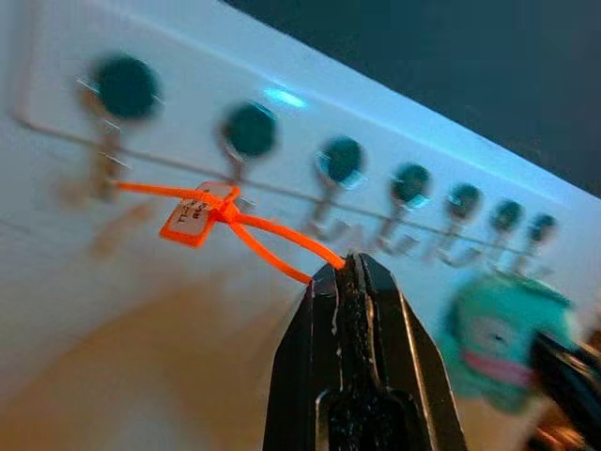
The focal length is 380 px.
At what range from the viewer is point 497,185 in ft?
0.69

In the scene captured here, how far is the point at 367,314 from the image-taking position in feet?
0.26

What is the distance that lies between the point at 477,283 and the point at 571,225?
9.3 centimetres

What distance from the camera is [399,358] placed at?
7.1 centimetres

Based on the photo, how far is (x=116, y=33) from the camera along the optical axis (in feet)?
0.35

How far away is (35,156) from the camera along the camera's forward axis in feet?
0.36

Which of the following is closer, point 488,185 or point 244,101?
point 244,101

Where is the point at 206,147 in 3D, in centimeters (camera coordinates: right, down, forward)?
(-3.3, -2.6, 12.9)

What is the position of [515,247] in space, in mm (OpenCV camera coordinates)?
(130, 14, 235)

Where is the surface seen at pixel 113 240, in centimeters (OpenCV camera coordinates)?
(-6.3, 0.5, 12.6)

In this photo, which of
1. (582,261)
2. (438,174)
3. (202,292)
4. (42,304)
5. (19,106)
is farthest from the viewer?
(582,261)

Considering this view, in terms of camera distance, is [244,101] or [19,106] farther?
[244,101]

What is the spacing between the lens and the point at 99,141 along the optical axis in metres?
0.11

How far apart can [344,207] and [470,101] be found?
8.4cm

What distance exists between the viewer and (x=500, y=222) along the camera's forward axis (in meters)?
0.22

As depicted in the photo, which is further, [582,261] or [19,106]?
[582,261]

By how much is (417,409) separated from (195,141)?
102 mm

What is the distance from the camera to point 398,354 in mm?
72

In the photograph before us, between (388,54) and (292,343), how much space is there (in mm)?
125

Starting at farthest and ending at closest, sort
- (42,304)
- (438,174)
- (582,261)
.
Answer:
(582,261), (438,174), (42,304)

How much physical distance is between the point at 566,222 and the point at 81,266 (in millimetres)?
282

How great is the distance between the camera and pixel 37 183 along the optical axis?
0.11 meters

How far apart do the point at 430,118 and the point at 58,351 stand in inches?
6.84
